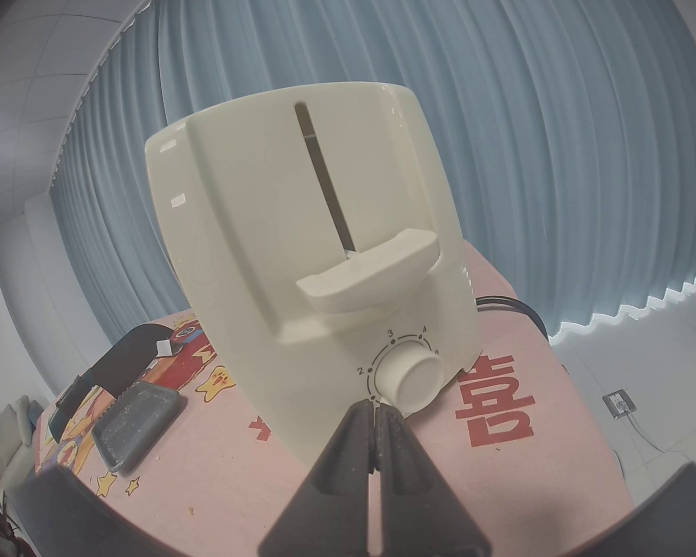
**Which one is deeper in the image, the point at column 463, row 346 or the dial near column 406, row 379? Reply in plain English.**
It would be the point at column 463, row 346.

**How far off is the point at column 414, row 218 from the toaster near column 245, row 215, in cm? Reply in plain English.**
My estimate is 6.4 cm.

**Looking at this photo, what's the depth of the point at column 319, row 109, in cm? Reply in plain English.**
I'd estimate 7.1 cm.

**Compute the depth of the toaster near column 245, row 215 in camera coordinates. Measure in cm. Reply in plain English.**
The depth is 6.7 cm.

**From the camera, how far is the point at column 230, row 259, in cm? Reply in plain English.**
6.8 cm, roughly.

